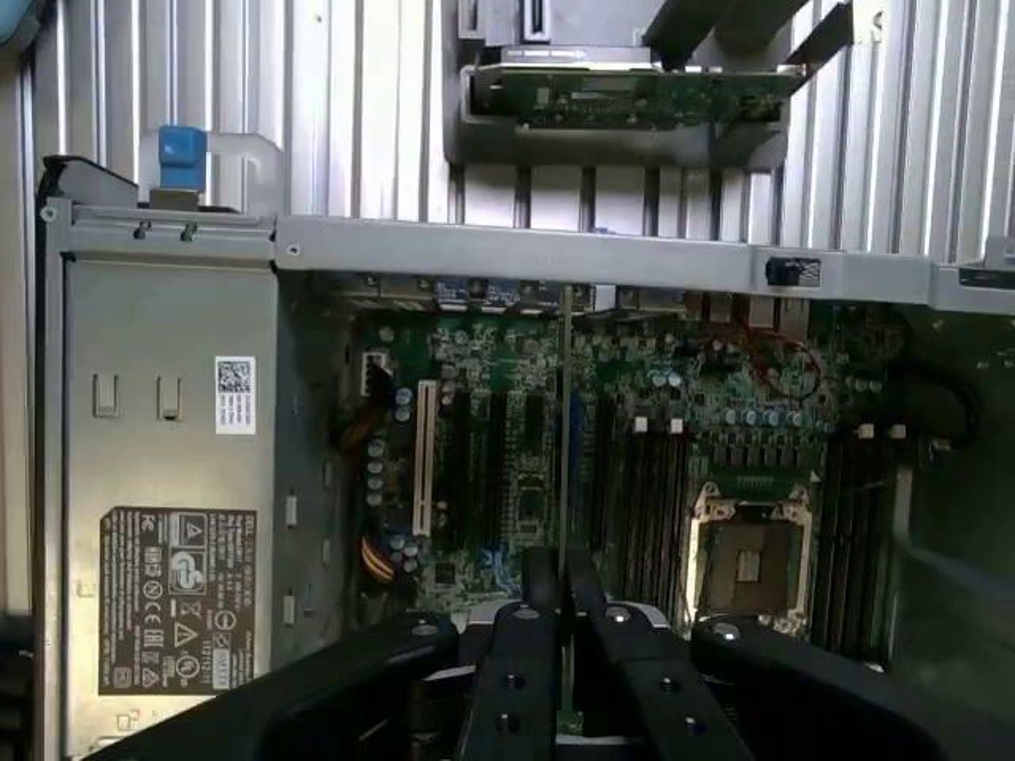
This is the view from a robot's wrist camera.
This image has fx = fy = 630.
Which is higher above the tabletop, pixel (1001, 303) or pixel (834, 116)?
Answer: pixel (1001, 303)
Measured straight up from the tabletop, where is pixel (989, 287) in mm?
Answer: 153
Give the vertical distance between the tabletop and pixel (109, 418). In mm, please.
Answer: 166
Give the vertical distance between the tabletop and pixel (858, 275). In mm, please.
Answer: 170
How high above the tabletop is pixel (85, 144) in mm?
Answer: 0
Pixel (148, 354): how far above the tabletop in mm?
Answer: 166
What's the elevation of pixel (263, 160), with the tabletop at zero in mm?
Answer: 134
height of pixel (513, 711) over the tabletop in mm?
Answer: 301
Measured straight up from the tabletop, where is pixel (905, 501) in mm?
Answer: 24
